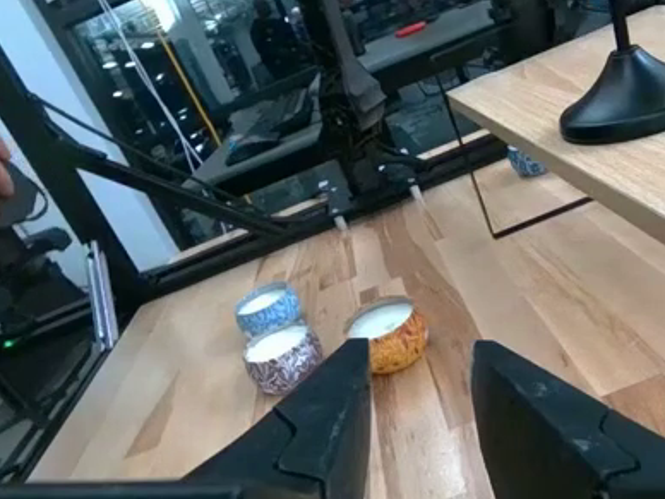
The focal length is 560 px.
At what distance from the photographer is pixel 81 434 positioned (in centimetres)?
53.2

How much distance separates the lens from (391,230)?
0.671 meters

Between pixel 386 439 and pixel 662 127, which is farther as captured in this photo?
pixel 386 439

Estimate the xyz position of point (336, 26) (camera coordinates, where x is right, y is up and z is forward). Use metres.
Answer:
(0.007, 0.263, 0.664)

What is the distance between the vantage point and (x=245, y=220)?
78.4cm

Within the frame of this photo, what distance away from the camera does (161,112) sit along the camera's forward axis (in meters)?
3.625

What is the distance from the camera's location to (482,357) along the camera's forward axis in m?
0.096

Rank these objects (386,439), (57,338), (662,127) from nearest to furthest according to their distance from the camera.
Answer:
(662,127) → (386,439) → (57,338)

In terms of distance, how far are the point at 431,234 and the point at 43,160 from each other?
491 millimetres

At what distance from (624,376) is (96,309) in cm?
64.5

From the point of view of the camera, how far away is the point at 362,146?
2.416 feet

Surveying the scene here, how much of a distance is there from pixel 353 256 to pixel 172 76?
10.764 ft

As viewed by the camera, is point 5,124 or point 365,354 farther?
point 5,124

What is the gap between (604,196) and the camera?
0.206 meters

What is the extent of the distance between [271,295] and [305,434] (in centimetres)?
48.6

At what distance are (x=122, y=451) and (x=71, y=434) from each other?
0.102m

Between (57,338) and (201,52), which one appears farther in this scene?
(201,52)

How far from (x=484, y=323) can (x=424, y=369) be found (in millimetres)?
62

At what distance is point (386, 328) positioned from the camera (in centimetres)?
40.1

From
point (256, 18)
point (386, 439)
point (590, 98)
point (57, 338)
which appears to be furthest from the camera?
point (256, 18)

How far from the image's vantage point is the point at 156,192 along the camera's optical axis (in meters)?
0.767

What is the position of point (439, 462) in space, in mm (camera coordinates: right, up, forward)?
(63, -124, 314)

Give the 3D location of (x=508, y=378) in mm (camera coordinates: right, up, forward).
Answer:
(27, -20, 83)
